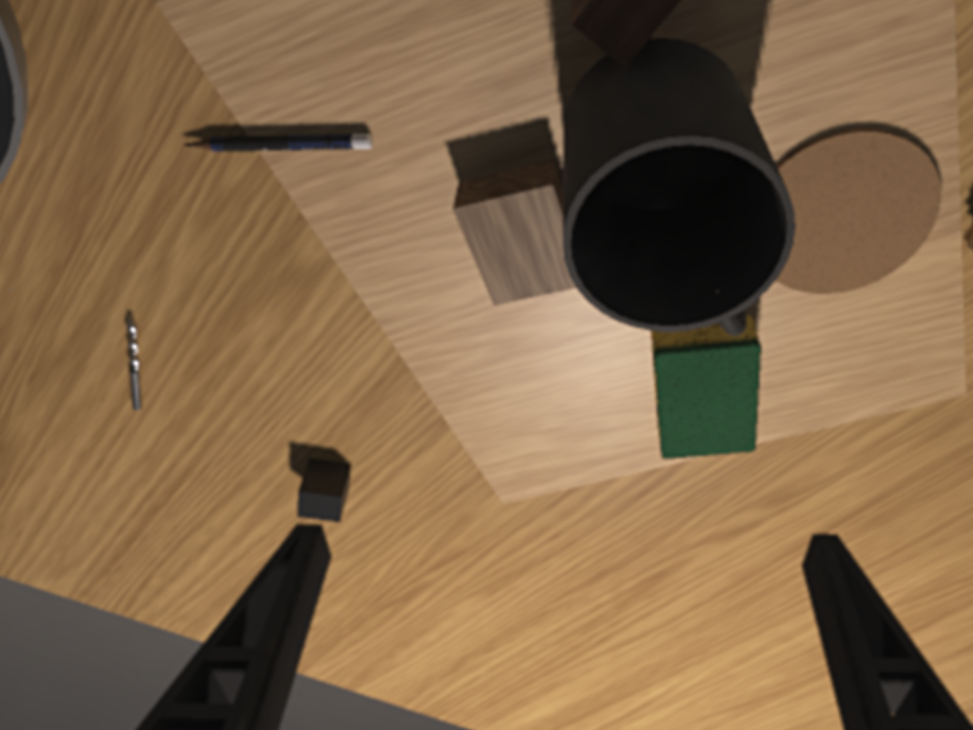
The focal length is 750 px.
Input: can u tell if the pen at x=283, y=142 is left or right of gripper
Output: Should be left.
Input: How far must the end effector move forward until its tips are level with the drill bit at x=134, y=365?
Output: It's 27.3 centimeters.
Input: Give the along-axis distance from the fingertip plane to the pen at x=283, y=142.
Output: 26.9 centimeters.
Input: would 10 centimeters of forward travel leave the gripper short of the mug at x=670, y=202
(yes/no)
Output: yes
